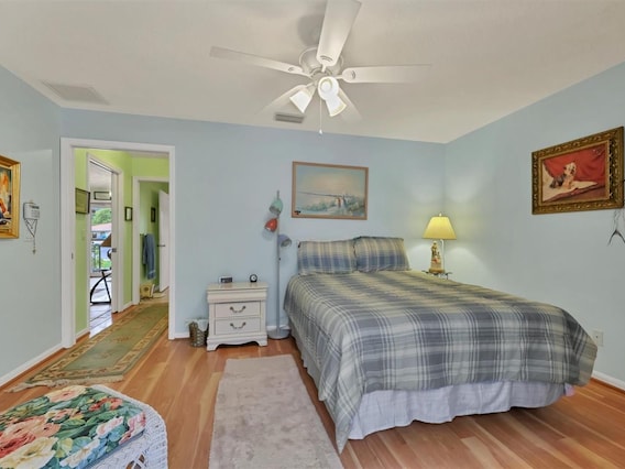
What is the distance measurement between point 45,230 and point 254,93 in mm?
2250

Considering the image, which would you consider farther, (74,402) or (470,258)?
(470,258)

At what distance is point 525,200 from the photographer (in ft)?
9.37

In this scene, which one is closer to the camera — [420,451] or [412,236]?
[420,451]

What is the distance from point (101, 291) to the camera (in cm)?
575

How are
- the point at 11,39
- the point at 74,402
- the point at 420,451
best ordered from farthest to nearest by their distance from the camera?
the point at 11,39, the point at 420,451, the point at 74,402

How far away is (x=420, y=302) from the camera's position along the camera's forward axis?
1.87 metres

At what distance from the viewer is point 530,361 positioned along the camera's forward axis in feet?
5.53

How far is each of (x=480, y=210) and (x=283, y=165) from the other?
2371mm

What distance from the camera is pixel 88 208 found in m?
3.43

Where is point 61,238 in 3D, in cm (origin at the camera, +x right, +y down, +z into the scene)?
(-244, 4, 287)

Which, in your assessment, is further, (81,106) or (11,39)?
(81,106)

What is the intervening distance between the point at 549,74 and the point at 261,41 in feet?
7.26

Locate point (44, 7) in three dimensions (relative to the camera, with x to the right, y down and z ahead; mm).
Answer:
(-1482, -1258, 1636)

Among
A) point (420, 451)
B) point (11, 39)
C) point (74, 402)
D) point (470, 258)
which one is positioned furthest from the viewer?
point (470, 258)

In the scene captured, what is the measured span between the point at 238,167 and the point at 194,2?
181 cm

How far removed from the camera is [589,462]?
57.1 inches

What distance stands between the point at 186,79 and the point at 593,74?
3220 mm

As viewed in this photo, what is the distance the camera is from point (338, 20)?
4.29ft

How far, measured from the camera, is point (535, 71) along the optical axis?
2214 mm

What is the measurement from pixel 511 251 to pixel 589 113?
1345 millimetres

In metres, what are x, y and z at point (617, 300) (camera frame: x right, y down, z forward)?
(2.27, 0.49, 2.15)

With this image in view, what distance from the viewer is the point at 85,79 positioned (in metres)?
2.40
